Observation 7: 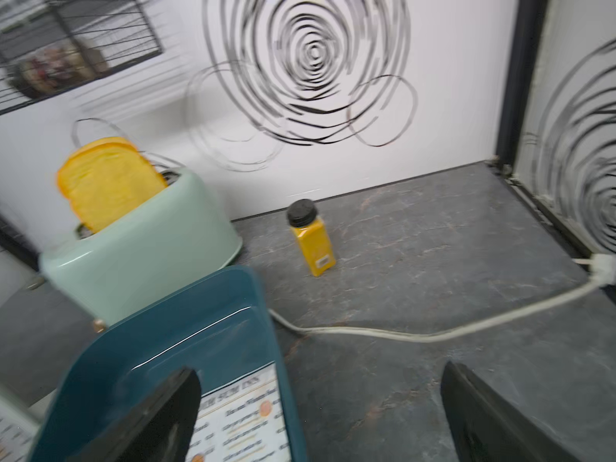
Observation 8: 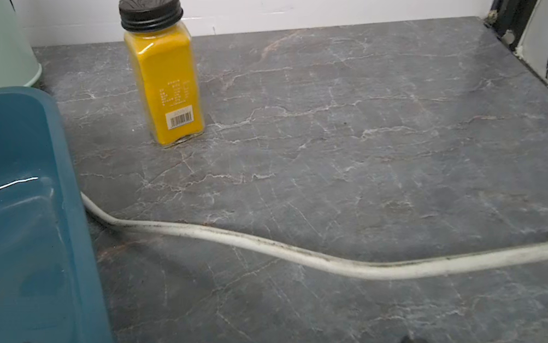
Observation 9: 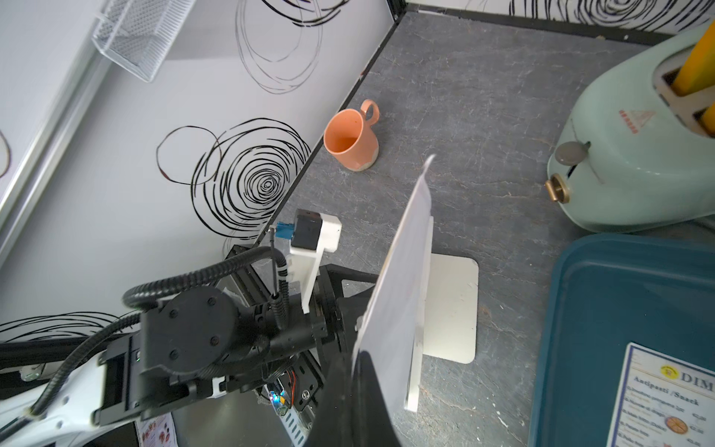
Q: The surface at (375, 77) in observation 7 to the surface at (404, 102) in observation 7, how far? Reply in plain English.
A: The direct distance between the surface at (375, 77) in observation 7 and the surface at (404, 102) in observation 7 works out to 2.6 in.
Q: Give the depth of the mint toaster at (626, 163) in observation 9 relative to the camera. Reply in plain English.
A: The depth of the mint toaster at (626, 163) in observation 9 is 8.7 in.
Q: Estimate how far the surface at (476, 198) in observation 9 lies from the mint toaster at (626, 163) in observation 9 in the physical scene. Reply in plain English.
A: The distance from the mint toaster at (626, 163) in observation 9 to the surface at (476, 198) in observation 9 is 8.1 in.
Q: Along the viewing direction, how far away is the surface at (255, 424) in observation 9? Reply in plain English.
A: The distance from the camera to the surface at (255, 424) in observation 9 is 20.5 in.
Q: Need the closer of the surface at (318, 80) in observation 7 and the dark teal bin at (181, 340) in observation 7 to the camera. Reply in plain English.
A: Between the dark teal bin at (181, 340) in observation 7 and the surface at (318, 80) in observation 7, the nearer to the camera turns out to be the dark teal bin at (181, 340) in observation 7.
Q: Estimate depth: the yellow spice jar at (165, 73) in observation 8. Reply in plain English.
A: Seen from the camera, the yellow spice jar at (165, 73) in observation 8 lies at a depth of 9.9 in.
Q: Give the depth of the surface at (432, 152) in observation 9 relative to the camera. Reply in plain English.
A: From the lens, the surface at (432, 152) in observation 9 is about 19.0 in away.
